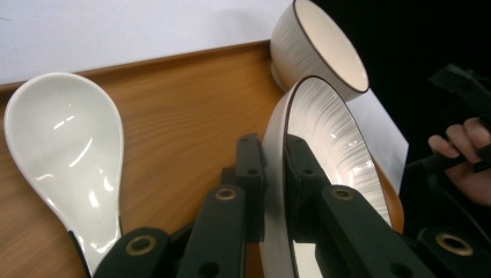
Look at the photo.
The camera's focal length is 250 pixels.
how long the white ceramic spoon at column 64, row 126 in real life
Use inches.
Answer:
2.6 inches or so.
